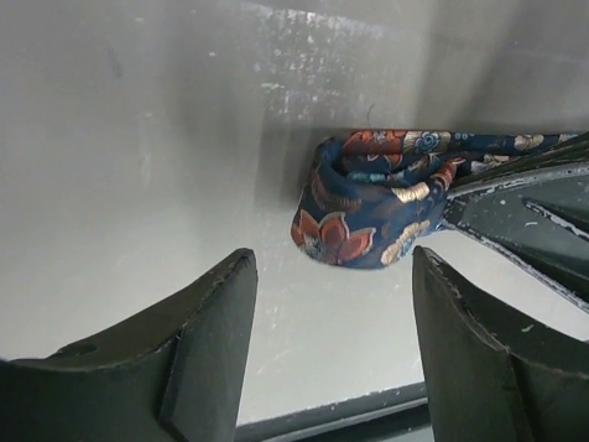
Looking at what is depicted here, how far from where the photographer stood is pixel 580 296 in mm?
163

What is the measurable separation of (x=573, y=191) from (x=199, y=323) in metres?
0.132

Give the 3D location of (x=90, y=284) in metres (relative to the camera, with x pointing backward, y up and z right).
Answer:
(-0.171, -0.021, -0.069)

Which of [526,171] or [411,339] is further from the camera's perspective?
[411,339]

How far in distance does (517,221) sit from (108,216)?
0.467 feet

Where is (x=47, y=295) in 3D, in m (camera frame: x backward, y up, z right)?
(-0.168, -0.025, -0.082)

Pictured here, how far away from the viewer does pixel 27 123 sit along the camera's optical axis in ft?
0.459

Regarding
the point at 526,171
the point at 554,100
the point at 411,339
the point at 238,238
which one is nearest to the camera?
the point at 526,171

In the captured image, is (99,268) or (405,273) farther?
(405,273)

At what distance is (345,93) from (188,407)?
0.120m

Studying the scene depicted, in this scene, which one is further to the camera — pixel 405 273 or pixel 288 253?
pixel 405 273

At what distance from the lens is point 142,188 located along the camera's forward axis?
161mm

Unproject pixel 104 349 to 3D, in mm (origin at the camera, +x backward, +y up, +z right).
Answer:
(-77, -20, -29)

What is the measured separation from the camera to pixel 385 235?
0.156m

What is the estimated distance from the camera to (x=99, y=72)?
14.0cm

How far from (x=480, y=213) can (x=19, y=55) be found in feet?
0.513

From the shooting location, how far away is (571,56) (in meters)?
0.200

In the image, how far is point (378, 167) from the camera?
17.6cm

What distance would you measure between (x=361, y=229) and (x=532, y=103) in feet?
0.370

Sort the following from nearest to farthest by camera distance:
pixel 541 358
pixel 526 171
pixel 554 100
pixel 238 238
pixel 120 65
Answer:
pixel 541 358 < pixel 120 65 < pixel 526 171 < pixel 238 238 < pixel 554 100

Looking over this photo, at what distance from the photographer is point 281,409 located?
0.242m

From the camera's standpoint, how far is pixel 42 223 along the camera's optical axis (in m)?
0.155

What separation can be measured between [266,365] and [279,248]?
0.205 feet
